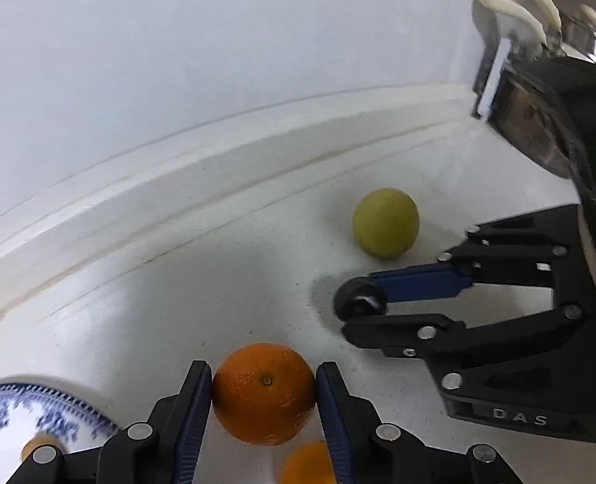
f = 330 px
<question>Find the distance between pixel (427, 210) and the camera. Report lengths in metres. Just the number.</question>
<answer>0.282</answer>
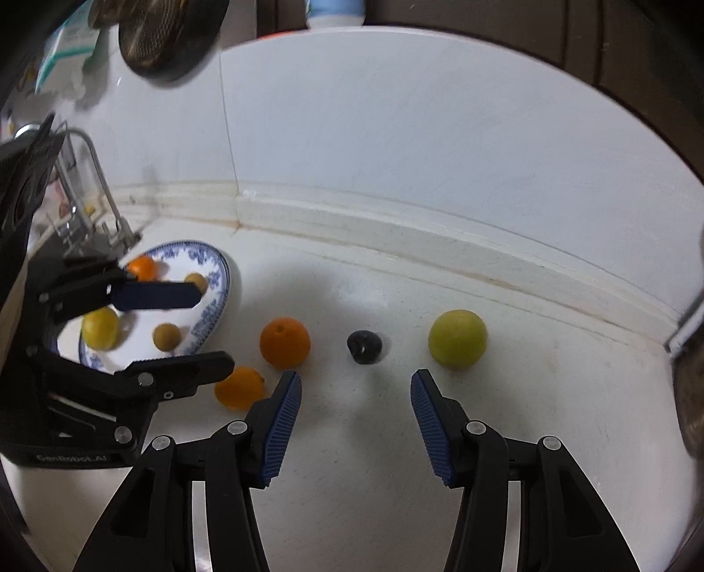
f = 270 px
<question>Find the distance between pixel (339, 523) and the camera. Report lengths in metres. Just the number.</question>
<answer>0.134</answer>
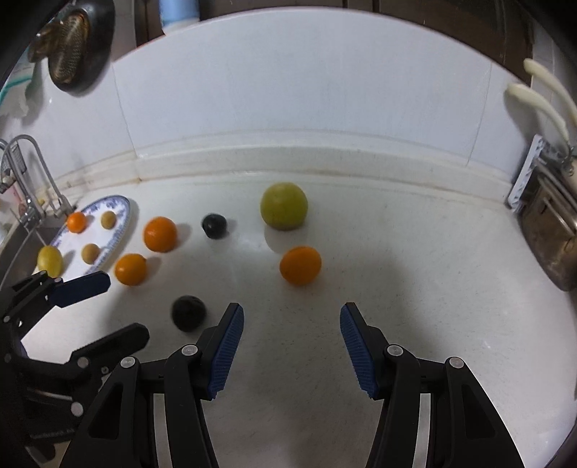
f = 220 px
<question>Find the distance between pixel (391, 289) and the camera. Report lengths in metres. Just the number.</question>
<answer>0.181</answer>
